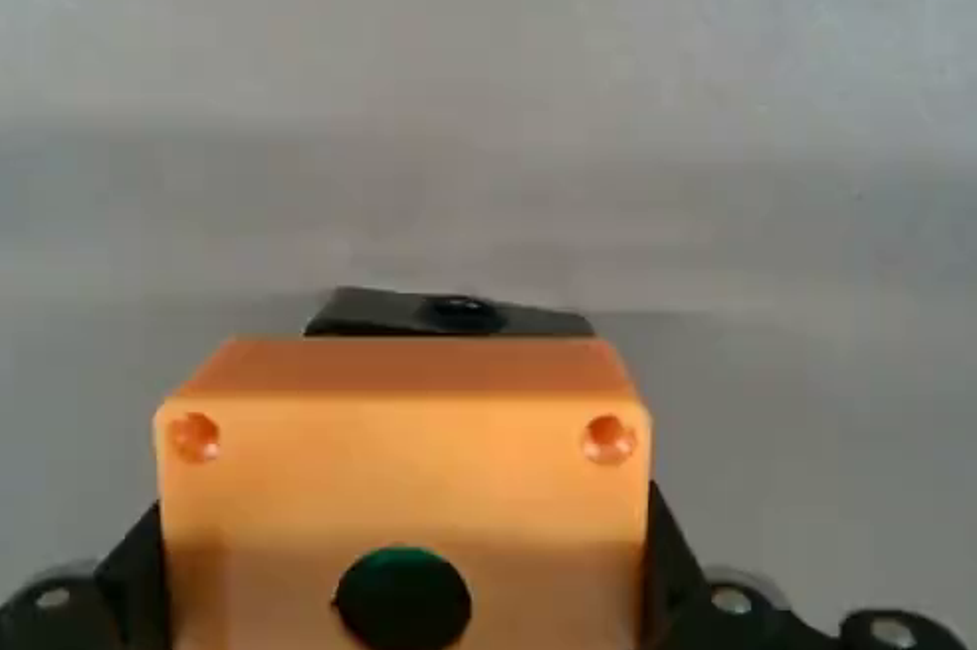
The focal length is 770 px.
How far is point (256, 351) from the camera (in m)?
0.140
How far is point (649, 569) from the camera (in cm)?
11.4
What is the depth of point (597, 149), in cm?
19.5
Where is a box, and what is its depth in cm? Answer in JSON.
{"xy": [405, 555], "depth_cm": 11.9}
